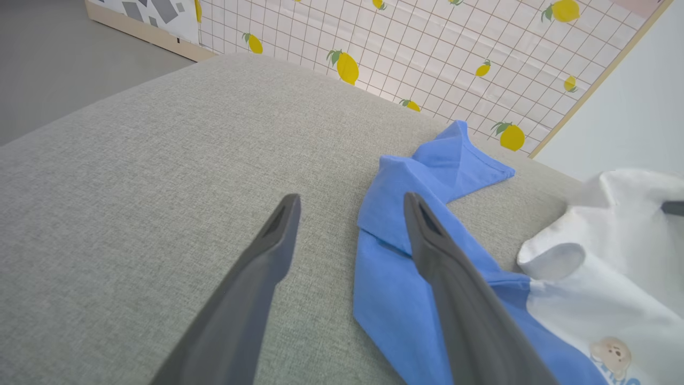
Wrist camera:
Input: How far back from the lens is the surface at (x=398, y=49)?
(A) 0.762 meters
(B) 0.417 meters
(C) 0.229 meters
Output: (A)
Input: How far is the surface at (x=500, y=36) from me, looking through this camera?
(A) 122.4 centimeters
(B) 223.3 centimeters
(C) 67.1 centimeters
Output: (C)
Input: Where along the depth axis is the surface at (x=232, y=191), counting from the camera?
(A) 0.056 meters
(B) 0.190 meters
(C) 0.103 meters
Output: (B)
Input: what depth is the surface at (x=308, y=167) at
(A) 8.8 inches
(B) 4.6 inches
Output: (A)
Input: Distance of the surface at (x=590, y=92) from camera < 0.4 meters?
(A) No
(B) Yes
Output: (A)
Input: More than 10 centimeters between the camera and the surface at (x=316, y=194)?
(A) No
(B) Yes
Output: (B)
